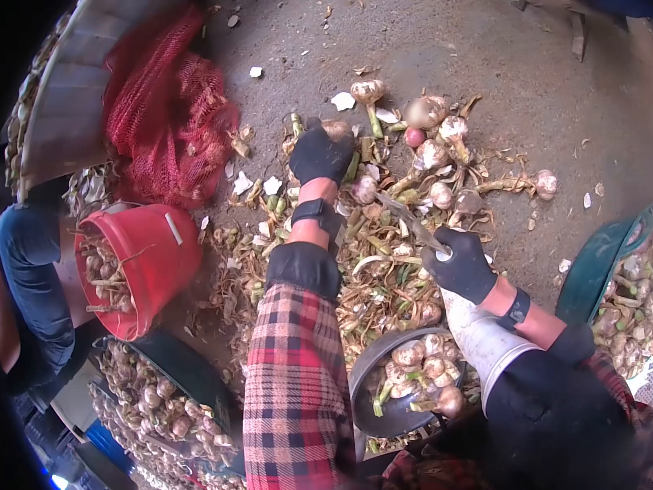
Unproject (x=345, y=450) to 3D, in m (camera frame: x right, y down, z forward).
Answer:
(0.011, 0.205, 0.189)

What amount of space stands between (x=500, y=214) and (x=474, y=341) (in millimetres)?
266

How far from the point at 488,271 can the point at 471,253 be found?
0.043 meters

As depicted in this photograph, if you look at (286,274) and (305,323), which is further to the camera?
(286,274)

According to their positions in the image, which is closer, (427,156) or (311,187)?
(311,187)

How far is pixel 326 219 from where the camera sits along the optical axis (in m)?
0.304

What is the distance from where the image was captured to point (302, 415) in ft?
0.552

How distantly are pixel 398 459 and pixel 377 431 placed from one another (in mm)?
159

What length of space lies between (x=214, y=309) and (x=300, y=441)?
48.9 centimetres

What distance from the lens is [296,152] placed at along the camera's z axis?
0.347m

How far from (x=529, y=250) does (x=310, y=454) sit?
540 mm

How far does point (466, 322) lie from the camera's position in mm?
351

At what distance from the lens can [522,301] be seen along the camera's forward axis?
0.238 m

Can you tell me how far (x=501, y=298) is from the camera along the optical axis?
254 millimetres

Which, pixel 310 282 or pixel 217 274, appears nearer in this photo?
pixel 310 282

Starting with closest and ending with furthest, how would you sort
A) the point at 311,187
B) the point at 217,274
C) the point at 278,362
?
the point at 278,362 → the point at 311,187 → the point at 217,274

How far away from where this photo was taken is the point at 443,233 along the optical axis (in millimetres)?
296

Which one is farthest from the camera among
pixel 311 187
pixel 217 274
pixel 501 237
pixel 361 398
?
pixel 217 274

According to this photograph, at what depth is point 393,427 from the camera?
1.405 ft

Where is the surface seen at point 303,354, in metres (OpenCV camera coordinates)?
(-0.023, 0.096, 0.208)

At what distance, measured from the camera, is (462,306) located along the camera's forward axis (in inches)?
14.73

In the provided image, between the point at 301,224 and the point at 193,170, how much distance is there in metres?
0.287

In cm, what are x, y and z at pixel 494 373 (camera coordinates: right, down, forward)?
(17.9, 14.2, 20.3)
